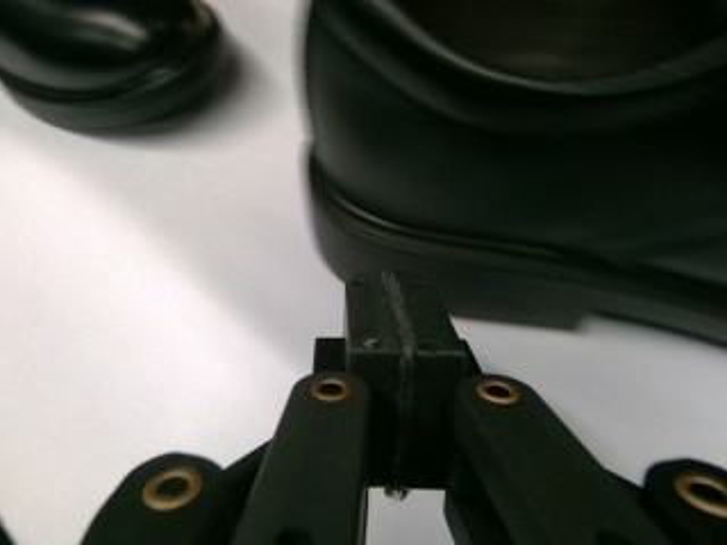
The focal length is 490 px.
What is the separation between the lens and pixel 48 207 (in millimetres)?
201

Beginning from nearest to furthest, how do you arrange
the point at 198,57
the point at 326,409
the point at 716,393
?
the point at 326,409
the point at 716,393
the point at 198,57

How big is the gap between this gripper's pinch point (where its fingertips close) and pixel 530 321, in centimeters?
6.5

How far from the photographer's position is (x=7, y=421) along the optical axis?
0.152m

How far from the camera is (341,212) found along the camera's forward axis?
13.7 centimetres

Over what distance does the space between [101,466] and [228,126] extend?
0.474 ft

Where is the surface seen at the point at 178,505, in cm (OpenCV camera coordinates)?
(-2.1, 2.6, 5.3)

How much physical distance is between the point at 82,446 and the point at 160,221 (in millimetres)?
86

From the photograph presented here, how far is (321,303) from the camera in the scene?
0.537 feet

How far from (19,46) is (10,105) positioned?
0.065m

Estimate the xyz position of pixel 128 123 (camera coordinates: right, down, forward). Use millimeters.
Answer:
(-106, -67, 215)

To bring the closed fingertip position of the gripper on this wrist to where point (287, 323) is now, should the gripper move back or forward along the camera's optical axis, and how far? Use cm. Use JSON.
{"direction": "forward", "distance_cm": 4.8}

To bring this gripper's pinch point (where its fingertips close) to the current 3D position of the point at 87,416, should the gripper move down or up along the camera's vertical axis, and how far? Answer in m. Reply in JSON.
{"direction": "down", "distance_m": 0.037}

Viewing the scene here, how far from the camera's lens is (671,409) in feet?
0.461

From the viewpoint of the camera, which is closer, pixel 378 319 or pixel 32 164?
pixel 378 319

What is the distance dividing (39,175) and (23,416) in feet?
0.373

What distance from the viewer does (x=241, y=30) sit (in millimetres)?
253

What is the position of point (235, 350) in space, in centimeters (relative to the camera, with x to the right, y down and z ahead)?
(-4.2, 2.5, 15.7)

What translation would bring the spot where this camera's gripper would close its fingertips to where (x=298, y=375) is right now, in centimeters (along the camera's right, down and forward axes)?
(-2.2, 2.3, 3.9)

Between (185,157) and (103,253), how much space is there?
5.3 cm

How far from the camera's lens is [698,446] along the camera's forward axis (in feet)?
0.444

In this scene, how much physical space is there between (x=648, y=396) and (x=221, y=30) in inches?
8.29

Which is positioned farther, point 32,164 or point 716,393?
point 32,164

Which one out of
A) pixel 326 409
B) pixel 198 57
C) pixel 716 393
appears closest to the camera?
pixel 326 409

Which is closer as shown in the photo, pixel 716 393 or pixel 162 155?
pixel 716 393

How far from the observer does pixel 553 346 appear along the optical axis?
15.3cm

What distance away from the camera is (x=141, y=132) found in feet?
0.719
